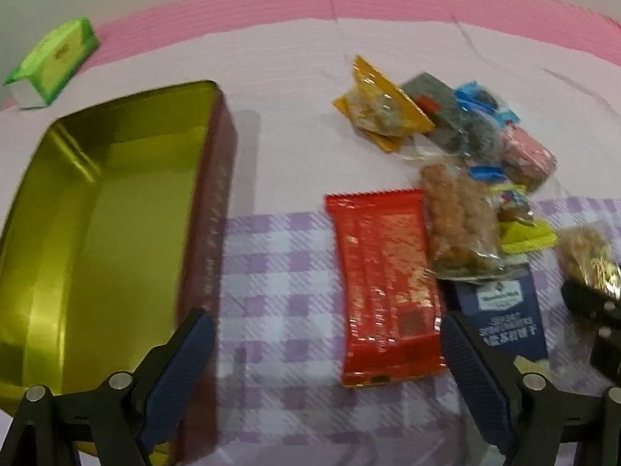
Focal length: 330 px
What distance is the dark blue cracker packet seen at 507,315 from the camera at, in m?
approx. 0.16 m
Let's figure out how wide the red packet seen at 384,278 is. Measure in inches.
approx. 2 in
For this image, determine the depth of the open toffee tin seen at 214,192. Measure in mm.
approx. 183 mm
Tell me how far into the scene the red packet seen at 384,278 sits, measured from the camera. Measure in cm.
approx. 18 cm
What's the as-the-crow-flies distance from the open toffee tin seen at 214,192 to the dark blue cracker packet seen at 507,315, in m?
approx. 0.18 m
